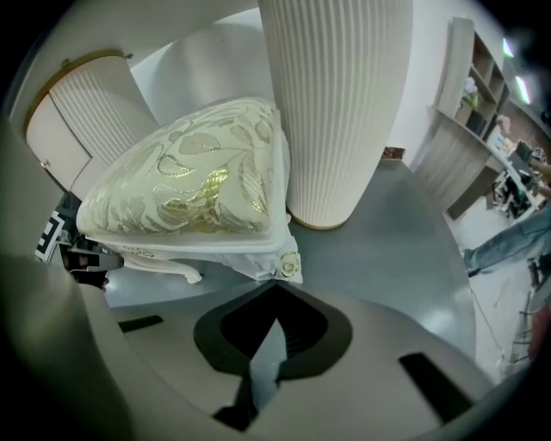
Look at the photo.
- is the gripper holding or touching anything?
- No, it doesn't appear to be holding or touching anything.
- How far away does the spot at pixel (349,150) sit from the point where this was shot?
- It's 200 mm away.
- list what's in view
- A cushioned seat with a floral pattern, ribbed white column-like furniture, a shelf unit, a cluttered area at the right and part of a person in blue trousers.
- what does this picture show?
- A wide-angle wrist view of a room with a cream and gold upholstered stool beside fluted white furniture on a grey surface, with shelving and a person off to the right.
- I'd like the distance from the camera to the ribbed pedestal at (337,103).
- It's about 140 mm away.
